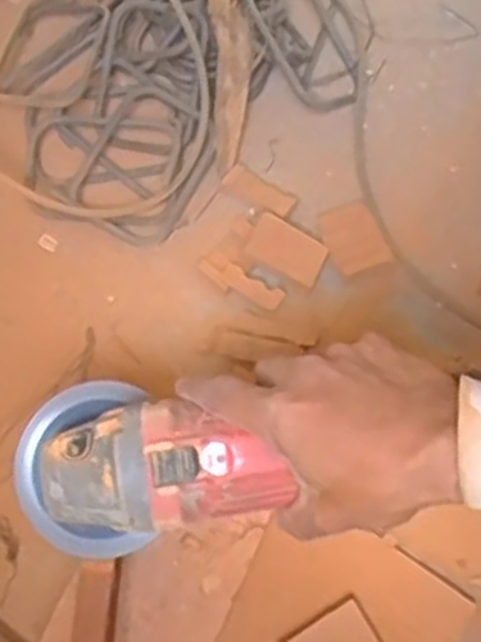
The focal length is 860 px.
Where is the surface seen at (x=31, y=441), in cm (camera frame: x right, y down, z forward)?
(-12.4, 7.1, 52.7)

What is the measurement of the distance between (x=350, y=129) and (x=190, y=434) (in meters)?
0.40

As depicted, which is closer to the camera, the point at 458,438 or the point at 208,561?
the point at 458,438

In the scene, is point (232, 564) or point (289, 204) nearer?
point (232, 564)

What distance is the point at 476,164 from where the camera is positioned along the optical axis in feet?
2.47

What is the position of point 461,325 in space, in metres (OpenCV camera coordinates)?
(0.182, 0.004, 0.700)

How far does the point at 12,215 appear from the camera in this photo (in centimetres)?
73.3

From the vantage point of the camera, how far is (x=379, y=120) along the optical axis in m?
0.76

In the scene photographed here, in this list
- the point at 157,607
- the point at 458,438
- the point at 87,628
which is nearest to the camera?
the point at 458,438

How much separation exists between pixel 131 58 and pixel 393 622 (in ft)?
1.64

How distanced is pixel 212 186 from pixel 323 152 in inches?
4.12

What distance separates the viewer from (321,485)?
0.42m

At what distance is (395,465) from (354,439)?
2.3 cm

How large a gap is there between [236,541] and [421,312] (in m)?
0.24

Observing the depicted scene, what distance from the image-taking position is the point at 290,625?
0.62m

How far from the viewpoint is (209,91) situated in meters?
0.71

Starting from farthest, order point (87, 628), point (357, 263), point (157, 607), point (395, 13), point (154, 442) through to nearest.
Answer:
1. point (395, 13)
2. point (357, 263)
3. point (157, 607)
4. point (87, 628)
5. point (154, 442)

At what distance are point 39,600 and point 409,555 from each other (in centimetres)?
26.2

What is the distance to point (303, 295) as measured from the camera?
27.07 inches

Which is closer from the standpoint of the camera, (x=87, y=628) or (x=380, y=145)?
(x=87, y=628)

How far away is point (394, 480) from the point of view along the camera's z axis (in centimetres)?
40.1

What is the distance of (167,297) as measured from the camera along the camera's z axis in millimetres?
704

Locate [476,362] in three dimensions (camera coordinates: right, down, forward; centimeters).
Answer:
(19.2, 3.4, 69.2)
